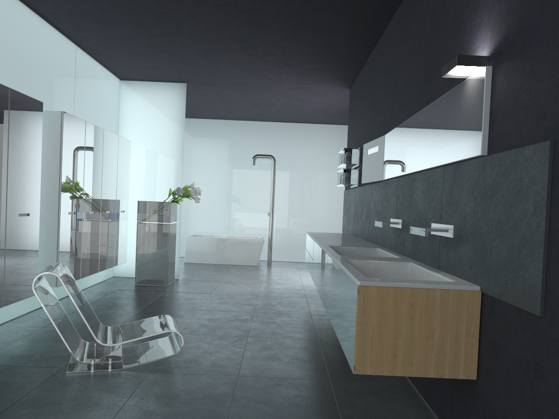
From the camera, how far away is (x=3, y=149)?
188 inches

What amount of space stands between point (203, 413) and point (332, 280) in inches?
58.8

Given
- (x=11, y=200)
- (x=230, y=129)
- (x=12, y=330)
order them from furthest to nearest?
1. (x=230, y=129)
2. (x=12, y=330)
3. (x=11, y=200)

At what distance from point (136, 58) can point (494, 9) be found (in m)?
6.25

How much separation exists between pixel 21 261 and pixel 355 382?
371 centimetres

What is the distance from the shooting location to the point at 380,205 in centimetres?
581

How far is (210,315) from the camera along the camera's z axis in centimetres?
652

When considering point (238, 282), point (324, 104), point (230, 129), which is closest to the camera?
point (238, 282)

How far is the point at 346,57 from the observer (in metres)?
7.28

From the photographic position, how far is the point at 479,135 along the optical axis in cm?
293

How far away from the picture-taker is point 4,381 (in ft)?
12.8

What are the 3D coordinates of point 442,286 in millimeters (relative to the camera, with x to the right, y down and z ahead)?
(964, 391, 2864)

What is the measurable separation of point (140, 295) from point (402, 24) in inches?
212

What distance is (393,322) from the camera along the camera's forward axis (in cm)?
287

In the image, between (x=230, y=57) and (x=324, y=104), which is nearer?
(x=230, y=57)

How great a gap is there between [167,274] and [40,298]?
4.50m

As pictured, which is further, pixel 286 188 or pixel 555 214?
pixel 286 188

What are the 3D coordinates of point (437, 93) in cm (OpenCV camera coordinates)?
(127, -102, 390)

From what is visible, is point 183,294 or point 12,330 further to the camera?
point 183,294

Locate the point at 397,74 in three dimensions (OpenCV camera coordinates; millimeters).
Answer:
(1299, -1608, 5344)

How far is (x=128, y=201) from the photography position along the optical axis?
8.76 m

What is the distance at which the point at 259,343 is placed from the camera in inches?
208

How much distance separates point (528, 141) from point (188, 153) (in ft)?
37.4
